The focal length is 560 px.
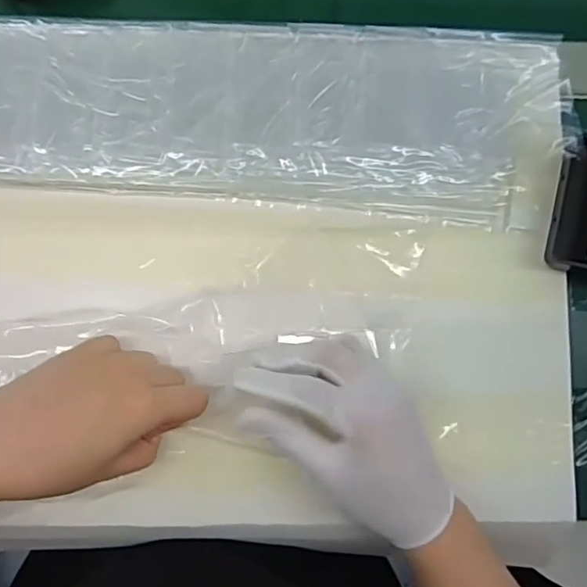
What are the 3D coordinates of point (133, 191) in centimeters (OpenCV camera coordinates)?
(-11.2, -7.1, 37.0)

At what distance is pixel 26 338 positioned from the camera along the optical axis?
1.146 ft

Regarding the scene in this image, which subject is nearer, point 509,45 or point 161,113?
point 161,113

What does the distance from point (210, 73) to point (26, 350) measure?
8.58 inches

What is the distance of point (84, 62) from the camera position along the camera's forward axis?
342 millimetres

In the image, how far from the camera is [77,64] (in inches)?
13.43

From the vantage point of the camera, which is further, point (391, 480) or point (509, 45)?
point (509, 45)

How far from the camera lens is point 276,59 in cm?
36.3

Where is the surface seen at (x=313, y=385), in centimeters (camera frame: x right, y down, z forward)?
(0.9, 5.3, 33.0)

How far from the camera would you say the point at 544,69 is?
38.7 centimetres

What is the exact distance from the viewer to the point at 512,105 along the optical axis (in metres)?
0.38

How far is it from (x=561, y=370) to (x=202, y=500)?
0.27m

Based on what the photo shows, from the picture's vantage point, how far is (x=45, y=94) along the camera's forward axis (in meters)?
0.33

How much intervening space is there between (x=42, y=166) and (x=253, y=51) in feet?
0.51

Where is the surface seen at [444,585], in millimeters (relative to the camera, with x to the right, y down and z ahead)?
(90, 180, 356)

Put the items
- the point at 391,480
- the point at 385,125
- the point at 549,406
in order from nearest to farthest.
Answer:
the point at 391,480 < the point at 385,125 < the point at 549,406

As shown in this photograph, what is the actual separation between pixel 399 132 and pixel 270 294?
0.451 ft

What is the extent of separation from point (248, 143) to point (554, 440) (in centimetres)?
29.4

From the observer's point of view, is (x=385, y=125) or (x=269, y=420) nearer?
(x=269, y=420)

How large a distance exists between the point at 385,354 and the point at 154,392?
162mm

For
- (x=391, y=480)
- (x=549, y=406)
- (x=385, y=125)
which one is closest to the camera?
(x=391, y=480)

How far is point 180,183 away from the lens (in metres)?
0.36

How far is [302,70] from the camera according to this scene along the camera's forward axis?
364 mm
